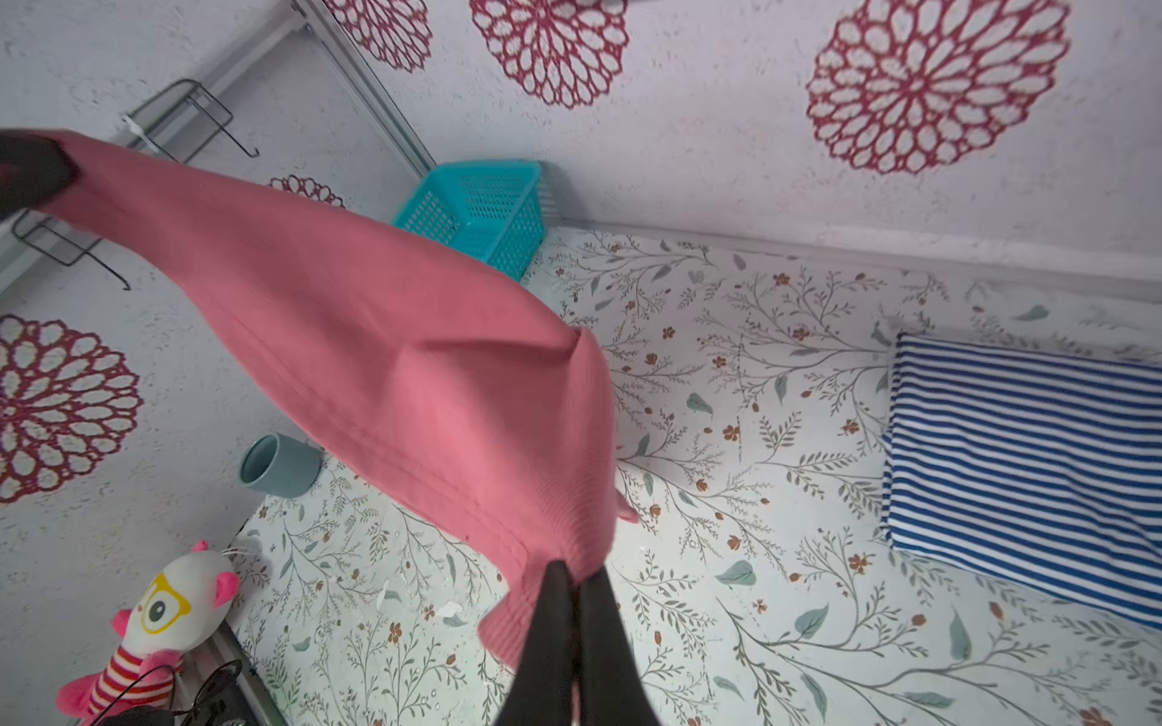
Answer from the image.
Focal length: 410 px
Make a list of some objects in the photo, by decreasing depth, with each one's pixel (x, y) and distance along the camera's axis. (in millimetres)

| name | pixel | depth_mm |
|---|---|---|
| teal plastic basket | [489, 213] | 763 |
| gray cup | [278, 464] | 566 |
| stuffed toy | [186, 602] | 501 |
| black wire rack | [175, 124] | 500 |

